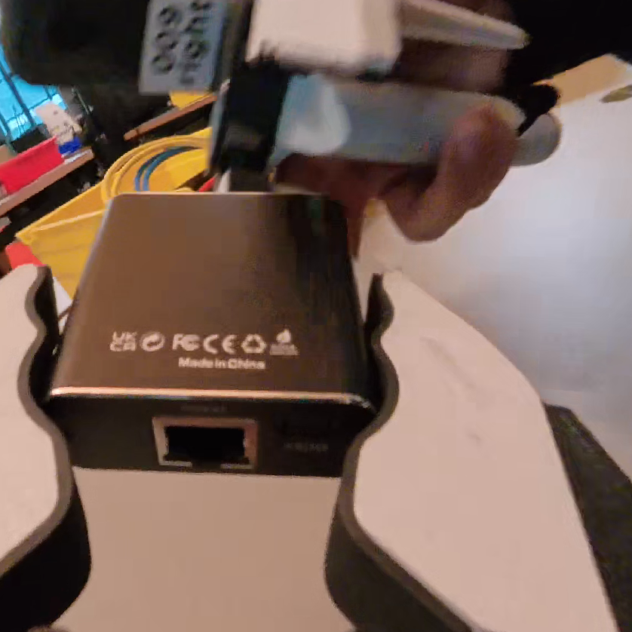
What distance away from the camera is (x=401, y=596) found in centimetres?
6.9

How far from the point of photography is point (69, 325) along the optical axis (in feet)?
0.320

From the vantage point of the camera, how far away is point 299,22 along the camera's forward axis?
12.2cm

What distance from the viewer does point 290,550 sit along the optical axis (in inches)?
9.08

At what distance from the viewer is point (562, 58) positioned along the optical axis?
25.2cm

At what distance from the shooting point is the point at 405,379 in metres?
0.096

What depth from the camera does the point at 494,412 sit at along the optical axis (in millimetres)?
93
